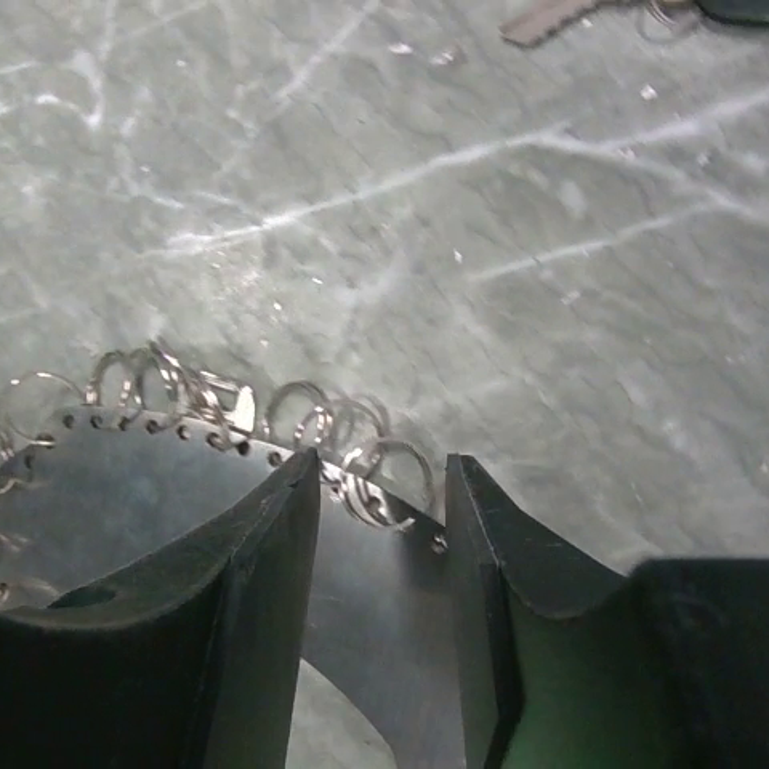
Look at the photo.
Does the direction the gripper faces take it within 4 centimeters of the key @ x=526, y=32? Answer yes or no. no
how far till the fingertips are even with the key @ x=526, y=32 90 millimeters
